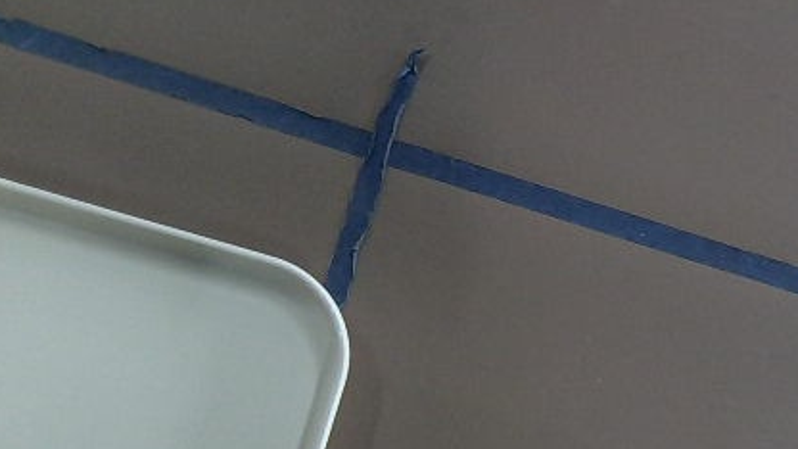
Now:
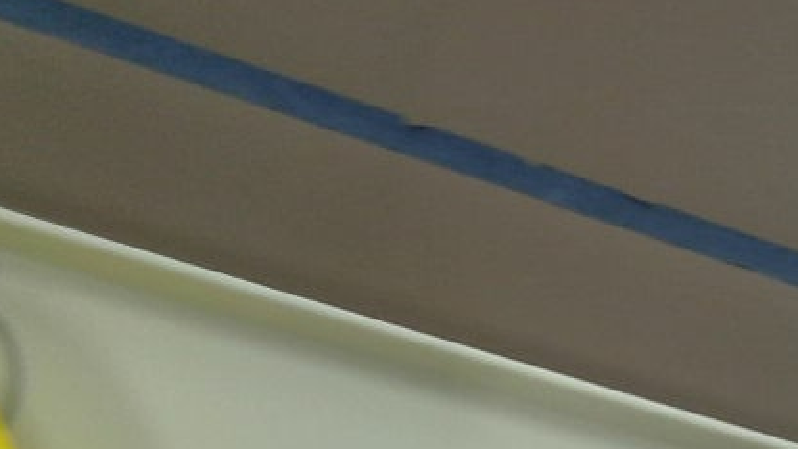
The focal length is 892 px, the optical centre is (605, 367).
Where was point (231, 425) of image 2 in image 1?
out of view
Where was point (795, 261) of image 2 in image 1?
[225, 94]
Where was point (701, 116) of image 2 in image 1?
out of view
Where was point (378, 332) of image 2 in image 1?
out of view
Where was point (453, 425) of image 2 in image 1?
out of view
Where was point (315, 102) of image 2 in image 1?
out of view
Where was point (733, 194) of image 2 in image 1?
[175, 41]
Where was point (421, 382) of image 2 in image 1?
out of view
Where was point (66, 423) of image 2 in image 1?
out of view
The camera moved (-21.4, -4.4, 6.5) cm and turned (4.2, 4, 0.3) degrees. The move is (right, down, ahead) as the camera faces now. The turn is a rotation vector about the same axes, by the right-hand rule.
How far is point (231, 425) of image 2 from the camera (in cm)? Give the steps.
Match in image 1: out of view, so can't triangulate
Estimated depth: about 21.8 cm
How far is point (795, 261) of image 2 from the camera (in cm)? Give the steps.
Match in image 1: (225, 94)
Lens distortion: small
With the camera's turn undone = (225, 94) rotated by (-4.2, -4, -0.3) degrees = (156, 159)
Shift in x = 156 - 795 = -639 px
Pixels from centre = 156 - 605 = -449 px
Depth = (focal length * move right - pixels from centre * move ahead) / shift = (892 * (-21.4) - (-449) * 6.5) / (-639) = (-19088.8 - (-2918.5)) / (-639) = -16170.3 / (-639) = 25.3 cm
